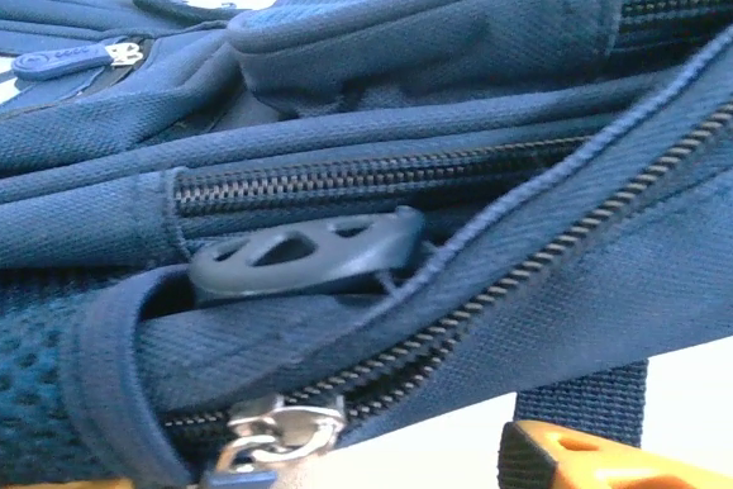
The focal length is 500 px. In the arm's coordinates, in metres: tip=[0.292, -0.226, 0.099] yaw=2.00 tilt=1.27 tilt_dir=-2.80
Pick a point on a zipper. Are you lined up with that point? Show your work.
Zipper: pixel (381, 381)
Going straight down, the gripper lands at: (337, 445)
Offset right in the image ~ -0.002 m
Offset up in the image ~ -0.005 m (measured parallel to the ground, though from here the point appears above the landing spot)
Image right, in the arm's axes = (cos(yaw), sin(yaw)) = (cos(2.00), sin(2.00)) = (-0.416, 0.909)
Image up, in the arm's axes = (-sin(yaw), cos(yaw)) = (-0.909, -0.416)
Move = offset right * image right + offset up * image up = -0.002 * (-0.416, 0.909) + (-0.005) * (-0.909, -0.416) = (0.005, 0.000) m
Target = tip + move = (0.292, -0.226) + (0.005, 0.000) = (0.297, -0.226) m
Distance to move = sqrt(0.005**2 + 0.000**2) = 0.005 m
Lined up (within 0.02 m)? 0.005 < 0.02, so yes
